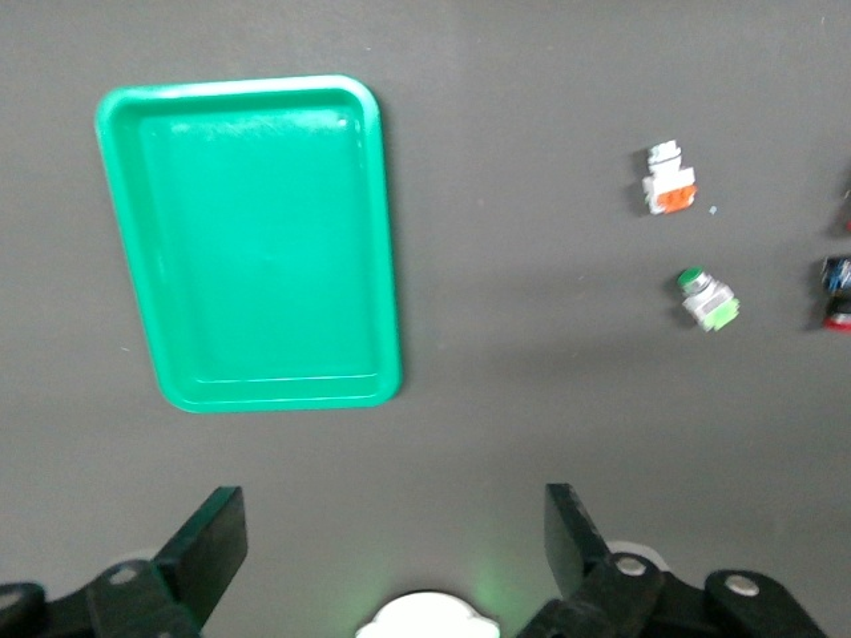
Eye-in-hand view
The TCP must translate sideways to align with the green tray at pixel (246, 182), by 17.4 centimeters left.
Only counting the approach direction, the green tray is forward of the fingertip plane by 36.6 centimeters.
